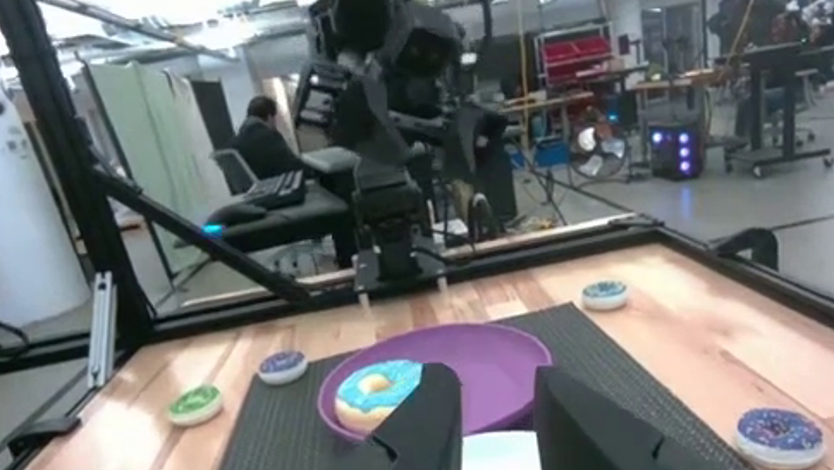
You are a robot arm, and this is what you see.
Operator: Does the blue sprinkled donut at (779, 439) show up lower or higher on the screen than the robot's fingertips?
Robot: Lower.
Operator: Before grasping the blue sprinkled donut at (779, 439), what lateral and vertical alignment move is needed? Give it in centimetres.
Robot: Right by 19.5cm; down by 14.6cm.
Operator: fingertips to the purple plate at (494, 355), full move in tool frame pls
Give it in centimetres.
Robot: Right by 3.5cm; down by 17.9cm; forward by 37.5cm.
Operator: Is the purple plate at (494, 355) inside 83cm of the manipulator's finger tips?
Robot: Yes.
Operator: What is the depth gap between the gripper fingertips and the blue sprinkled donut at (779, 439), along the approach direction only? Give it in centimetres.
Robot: Around 19.4cm.
